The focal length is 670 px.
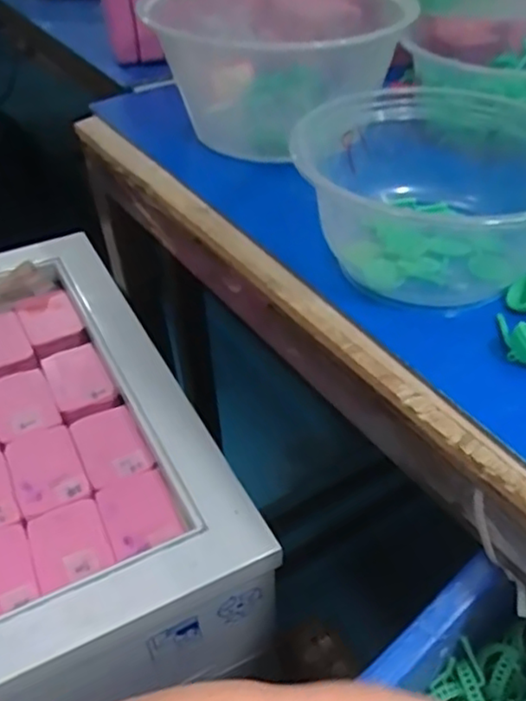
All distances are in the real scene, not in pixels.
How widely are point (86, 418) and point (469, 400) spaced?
1.062 ft

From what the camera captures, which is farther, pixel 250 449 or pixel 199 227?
pixel 250 449

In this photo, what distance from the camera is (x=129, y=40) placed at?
1.900ft

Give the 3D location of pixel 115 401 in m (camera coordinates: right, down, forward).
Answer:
(-0.113, 0.040, 0.518)

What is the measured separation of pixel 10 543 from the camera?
1.394 feet

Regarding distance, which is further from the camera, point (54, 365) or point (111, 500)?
point (54, 365)

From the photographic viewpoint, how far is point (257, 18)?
49.3 centimetres

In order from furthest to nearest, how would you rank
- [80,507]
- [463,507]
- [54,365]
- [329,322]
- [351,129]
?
[54,365] > [80,507] > [351,129] > [329,322] > [463,507]

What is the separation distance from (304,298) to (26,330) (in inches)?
13.31

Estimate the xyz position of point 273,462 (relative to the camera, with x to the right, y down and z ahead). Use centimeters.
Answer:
(2.2, 22.8, 135.7)

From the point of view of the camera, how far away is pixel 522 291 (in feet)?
1.005

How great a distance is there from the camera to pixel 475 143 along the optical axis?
364 mm

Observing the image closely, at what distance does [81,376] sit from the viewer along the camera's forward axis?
1.765ft

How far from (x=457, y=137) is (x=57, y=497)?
13.09 inches

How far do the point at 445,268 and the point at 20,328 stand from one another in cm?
39.1

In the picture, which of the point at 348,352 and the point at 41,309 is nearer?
the point at 348,352

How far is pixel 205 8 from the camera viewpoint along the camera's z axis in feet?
1.536

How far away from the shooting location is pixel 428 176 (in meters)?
0.361

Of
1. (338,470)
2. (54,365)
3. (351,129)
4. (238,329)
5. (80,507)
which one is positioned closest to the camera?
(351,129)

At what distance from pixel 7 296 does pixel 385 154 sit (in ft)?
1.282

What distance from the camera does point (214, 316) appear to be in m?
1.295

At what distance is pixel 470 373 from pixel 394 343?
0.041 m

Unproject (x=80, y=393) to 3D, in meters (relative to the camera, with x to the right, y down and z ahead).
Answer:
(-0.141, 0.034, 0.523)
